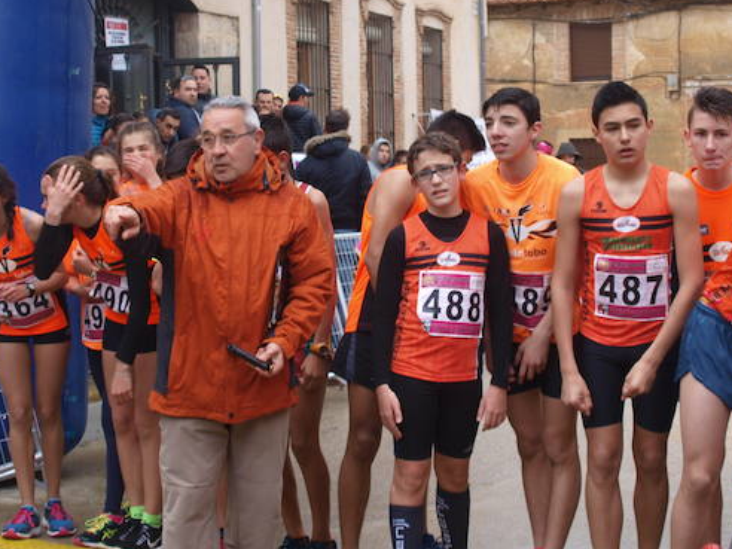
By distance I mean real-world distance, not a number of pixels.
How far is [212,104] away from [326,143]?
4.63 metres

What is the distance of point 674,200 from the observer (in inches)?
166

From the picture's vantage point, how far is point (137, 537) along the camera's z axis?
17.3 feet

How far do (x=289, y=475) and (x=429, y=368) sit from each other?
111 cm

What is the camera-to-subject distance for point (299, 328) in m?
4.24

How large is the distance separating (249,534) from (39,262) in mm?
1445

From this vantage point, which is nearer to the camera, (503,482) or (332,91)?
(503,482)

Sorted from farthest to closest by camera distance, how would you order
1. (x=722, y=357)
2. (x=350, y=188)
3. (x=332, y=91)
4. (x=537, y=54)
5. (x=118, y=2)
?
(x=537, y=54) > (x=332, y=91) > (x=118, y=2) > (x=350, y=188) > (x=722, y=357)

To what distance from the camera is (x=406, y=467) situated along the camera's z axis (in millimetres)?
4350

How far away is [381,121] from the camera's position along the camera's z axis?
2023 cm

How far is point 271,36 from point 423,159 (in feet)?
41.4

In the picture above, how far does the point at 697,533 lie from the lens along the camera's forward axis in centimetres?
406

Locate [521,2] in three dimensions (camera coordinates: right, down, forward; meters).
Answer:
(4.78, -8.36, 35.97)

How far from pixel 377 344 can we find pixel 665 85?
32.5 m

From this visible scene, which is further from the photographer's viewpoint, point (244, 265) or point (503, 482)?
point (503, 482)

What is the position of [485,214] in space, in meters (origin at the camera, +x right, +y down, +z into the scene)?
(0.47, -0.23, 4.62)

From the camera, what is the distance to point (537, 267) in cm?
458

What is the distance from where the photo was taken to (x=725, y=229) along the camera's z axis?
426 cm

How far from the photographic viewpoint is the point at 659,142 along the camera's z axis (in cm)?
3510

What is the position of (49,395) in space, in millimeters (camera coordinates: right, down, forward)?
(-1438, 545, 5502)

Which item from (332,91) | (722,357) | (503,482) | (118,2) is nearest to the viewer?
(722,357)

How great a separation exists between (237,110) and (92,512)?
8.47ft

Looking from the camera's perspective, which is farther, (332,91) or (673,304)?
(332,91)
